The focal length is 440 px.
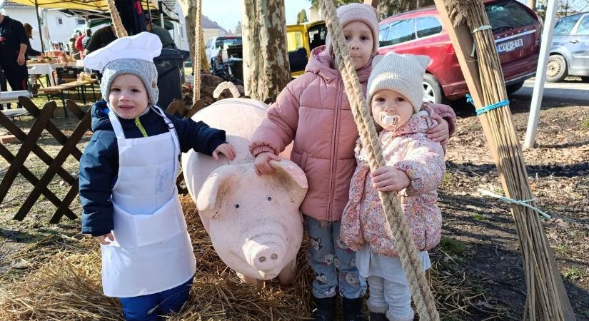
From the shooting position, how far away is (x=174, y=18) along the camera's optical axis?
1543 centimetres

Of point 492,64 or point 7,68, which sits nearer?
point 492,64

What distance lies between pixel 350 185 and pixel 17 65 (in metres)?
9.33

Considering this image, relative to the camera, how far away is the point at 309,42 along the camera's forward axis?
1201 centimetres

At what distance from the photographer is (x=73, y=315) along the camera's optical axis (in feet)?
8.17

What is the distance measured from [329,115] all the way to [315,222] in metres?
0.60

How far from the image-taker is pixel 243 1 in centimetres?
468

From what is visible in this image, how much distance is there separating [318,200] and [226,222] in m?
0.49

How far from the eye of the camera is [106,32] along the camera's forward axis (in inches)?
320

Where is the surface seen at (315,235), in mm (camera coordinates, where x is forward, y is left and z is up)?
(2416, -119, -417)

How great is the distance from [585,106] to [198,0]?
22.0 ft

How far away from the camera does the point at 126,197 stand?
7.12 feet

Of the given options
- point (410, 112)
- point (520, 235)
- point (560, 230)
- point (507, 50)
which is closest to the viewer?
point (410, 112)

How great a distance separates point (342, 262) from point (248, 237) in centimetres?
62

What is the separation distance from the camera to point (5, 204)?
4.49 meters

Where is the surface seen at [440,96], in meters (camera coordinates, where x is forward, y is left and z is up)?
(7.76, -2.61, 1.14)

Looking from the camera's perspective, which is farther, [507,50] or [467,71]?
[507,50]

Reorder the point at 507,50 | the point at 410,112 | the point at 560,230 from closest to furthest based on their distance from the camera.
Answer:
the point at 410,112 → the point at 560,230 → the point at 507,50

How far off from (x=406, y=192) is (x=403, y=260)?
395 millimetres

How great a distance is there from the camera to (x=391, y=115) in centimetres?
200

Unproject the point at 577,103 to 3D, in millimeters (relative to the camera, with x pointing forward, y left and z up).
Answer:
(7660, -4980, 997)

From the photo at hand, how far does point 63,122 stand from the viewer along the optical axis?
849 cm

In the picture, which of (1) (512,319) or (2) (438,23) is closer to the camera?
(1) (512,319)
